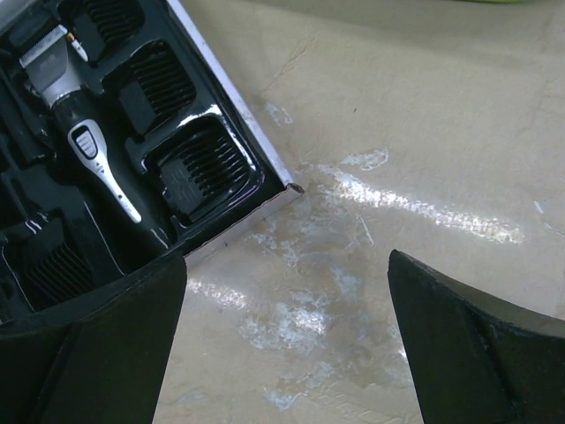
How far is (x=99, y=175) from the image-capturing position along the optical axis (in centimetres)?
22.5

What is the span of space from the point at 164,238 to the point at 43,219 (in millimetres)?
88

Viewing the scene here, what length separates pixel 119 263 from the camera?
0.220m

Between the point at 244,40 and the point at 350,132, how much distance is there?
0.108 metres

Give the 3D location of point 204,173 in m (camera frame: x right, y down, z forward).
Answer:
(-0.053, -0.027, 0.216)

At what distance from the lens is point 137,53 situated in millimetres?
221

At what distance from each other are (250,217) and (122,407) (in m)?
0.136

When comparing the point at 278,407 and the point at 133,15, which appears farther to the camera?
the point at 278,407

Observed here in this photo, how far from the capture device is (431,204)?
0.795 ft

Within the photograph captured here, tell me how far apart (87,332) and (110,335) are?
0.010m

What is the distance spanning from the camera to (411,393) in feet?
0.796

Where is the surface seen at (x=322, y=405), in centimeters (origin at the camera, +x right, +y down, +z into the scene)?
(2.4, 13.7, 25.2)

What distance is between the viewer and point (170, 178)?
222mm

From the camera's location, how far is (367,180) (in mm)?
249

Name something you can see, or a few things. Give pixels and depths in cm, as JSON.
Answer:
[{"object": "guide comb", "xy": [204, 166], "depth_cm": 21.6}, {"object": "clipper", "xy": [78, 133], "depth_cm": 22.7}]

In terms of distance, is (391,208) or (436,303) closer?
(436,303)

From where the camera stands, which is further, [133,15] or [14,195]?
[14,195]

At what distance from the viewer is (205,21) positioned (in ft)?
0.881
